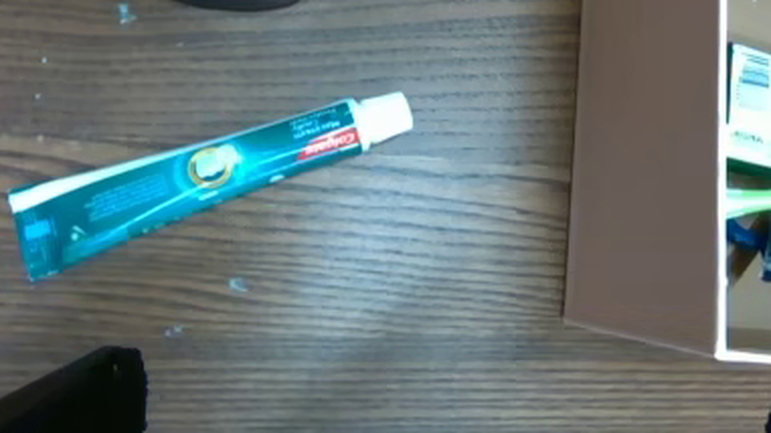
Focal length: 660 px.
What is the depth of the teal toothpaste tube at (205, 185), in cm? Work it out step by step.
True span ≈ 14.5 cm
Edge pixels: (18, 236), (409, 130)
Apparent span = √((409 − 18)² + (236 − 130)²) = 405 px
Distance from the camera = focal length × true span ÷ apparent span = 660 × 14.5 ÷ 405 = 23.6 cm
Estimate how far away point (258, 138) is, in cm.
24.2
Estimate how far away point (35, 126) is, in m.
0.241
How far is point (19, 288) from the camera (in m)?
0.232
